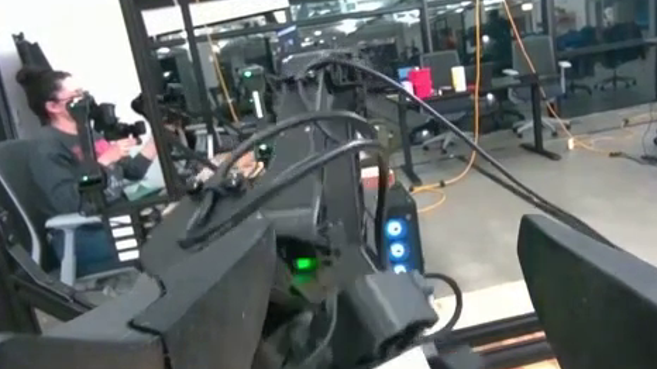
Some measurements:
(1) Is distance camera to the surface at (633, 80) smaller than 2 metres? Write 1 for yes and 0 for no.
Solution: 0
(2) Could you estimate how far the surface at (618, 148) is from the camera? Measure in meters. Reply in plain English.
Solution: The depth is 3.91 metres.
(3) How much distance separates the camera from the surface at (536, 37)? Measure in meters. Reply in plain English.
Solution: Roughly 4.23 metres.
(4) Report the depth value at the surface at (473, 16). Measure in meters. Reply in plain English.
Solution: Roughly 4.45 metres.
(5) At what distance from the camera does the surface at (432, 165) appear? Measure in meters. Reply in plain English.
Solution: It's 4.58 metres away.
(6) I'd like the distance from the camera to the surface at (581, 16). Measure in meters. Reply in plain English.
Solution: 4.40 metres or so.
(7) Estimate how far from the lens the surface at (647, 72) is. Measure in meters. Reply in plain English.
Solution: 4.45 metres, roughly.
